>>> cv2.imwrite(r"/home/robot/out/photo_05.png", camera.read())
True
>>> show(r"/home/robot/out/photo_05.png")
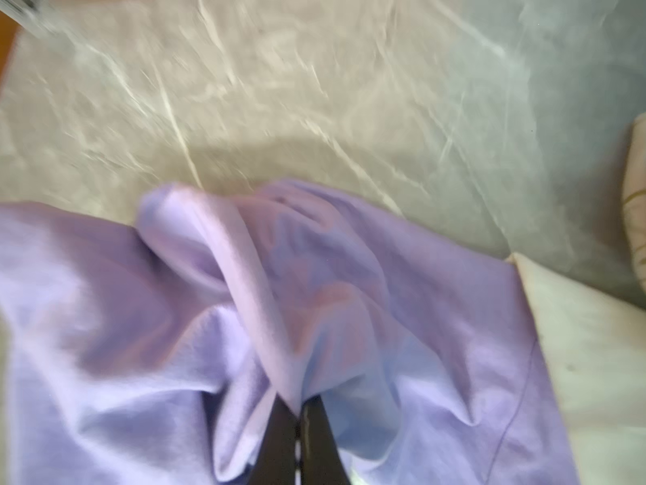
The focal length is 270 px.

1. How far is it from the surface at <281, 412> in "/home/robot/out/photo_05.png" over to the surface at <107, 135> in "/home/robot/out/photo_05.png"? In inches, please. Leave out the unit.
13
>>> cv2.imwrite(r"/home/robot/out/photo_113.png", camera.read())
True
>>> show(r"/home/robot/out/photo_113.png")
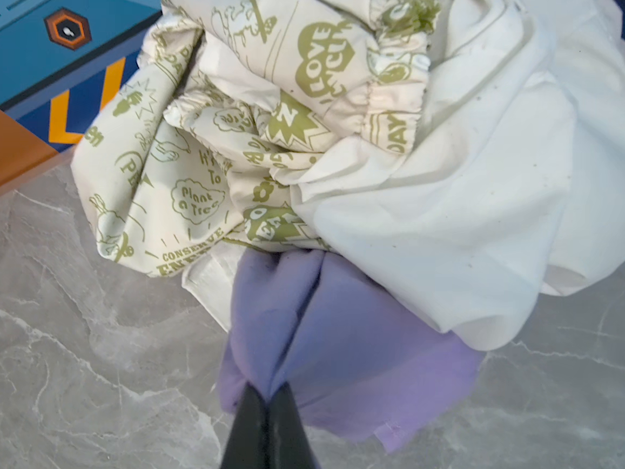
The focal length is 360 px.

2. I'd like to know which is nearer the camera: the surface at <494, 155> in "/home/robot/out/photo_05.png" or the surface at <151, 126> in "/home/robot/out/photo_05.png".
surface at <494, 155> in "/home/robot/out/photo_05.png"
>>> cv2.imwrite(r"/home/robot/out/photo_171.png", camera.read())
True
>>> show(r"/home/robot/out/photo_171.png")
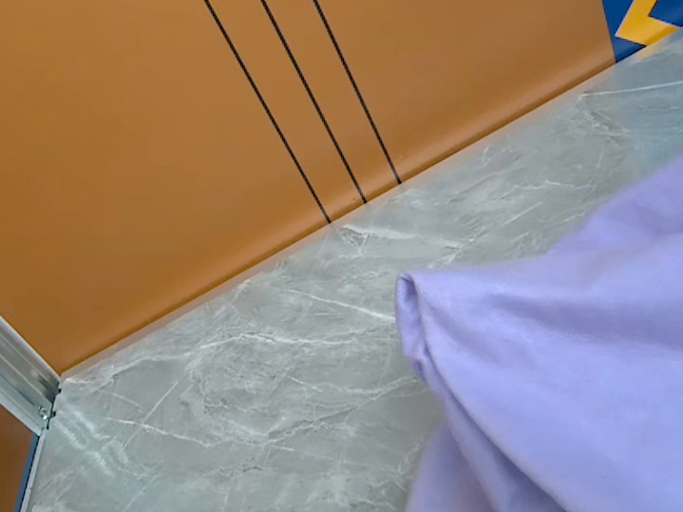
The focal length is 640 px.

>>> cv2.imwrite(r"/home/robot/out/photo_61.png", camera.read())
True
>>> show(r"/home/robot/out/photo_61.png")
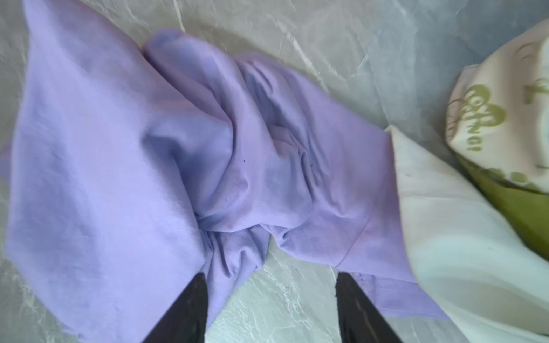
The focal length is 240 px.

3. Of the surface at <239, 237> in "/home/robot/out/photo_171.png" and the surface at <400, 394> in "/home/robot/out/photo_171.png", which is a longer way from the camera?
surface at <239, 237> in "/home/robot/out/photo_171.png"
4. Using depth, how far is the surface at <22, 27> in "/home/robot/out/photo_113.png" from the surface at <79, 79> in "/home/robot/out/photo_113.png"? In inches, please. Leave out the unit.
3
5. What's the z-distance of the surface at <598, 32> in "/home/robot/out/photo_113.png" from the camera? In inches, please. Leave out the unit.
9
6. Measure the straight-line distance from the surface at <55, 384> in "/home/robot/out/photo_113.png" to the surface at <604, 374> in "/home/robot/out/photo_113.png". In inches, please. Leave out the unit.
17
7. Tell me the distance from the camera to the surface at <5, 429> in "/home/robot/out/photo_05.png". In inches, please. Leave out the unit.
10
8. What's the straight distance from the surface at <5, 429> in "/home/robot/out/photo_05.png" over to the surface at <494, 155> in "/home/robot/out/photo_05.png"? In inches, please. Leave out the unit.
19
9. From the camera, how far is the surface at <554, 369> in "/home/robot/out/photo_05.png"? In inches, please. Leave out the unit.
5
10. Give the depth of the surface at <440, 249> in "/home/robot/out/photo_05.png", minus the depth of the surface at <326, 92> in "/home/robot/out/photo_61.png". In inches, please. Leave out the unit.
-3
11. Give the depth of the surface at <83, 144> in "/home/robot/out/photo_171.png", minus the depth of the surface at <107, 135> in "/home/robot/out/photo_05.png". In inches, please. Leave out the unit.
10
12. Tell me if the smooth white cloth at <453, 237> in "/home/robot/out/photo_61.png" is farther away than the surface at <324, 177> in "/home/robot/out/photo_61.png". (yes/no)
no
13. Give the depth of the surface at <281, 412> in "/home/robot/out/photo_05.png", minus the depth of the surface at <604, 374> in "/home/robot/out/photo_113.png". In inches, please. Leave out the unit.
-7
